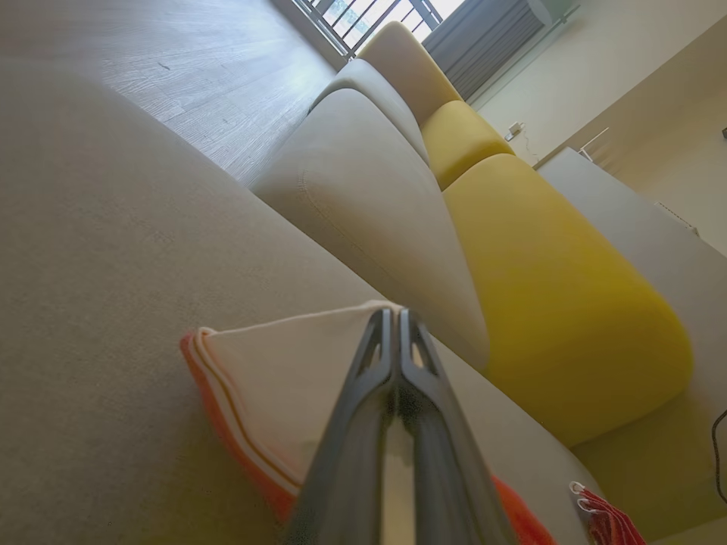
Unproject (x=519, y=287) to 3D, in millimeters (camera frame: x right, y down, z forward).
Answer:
(384, 36, 886)

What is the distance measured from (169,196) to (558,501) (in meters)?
0.567

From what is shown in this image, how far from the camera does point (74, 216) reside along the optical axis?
234mm

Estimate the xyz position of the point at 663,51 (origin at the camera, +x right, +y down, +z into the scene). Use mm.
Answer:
(1354, -1000, 1485)

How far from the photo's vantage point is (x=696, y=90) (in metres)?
1.489

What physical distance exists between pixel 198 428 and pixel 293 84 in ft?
6.996

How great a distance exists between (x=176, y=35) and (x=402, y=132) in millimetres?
921

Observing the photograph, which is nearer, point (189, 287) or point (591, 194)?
point (189, 287)

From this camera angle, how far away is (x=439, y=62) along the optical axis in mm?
3059

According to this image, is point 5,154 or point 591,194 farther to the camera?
point 591,194

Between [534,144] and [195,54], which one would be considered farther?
[534,144]

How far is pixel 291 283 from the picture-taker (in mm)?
343

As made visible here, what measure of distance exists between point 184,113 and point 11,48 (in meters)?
0.394

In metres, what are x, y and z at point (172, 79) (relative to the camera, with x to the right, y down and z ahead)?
(-0.602, -0.610, 1.167)

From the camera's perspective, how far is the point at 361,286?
1.440 ft

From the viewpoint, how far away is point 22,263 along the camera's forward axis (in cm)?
19.6

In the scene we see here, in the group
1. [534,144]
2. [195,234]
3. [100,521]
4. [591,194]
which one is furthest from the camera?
[534,144]

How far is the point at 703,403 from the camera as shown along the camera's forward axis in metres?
0.709

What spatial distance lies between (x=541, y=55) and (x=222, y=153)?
2.460 m

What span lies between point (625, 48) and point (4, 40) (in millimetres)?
2423

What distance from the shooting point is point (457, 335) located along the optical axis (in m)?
0.737

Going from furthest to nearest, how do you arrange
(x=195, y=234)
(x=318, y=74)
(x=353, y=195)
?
(x=318, y=74) → (x=353, y=195) → (x=195, y=234)

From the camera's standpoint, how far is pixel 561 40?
2.366 metres
